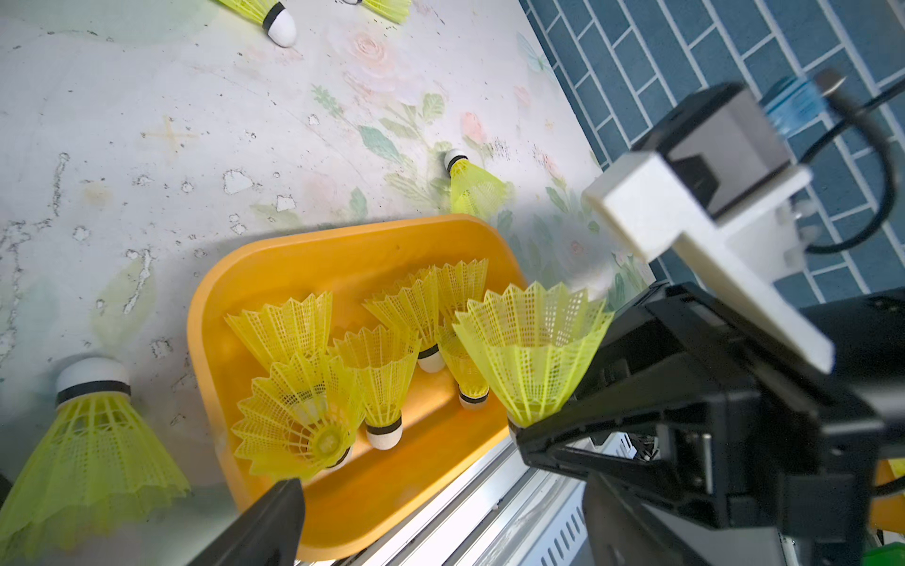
### Relative to the gripper, how far over to the left or right is the partly hidden shuttlecock located at column 303, row 409?
1. left 8.5 cm
2. right 8.5 cm
1.

### Estimate how far from the lens the partly hidden shuttlecock located at column 303, row 409 is.
1. 19.5 cm
2. 13.5 cm
1.

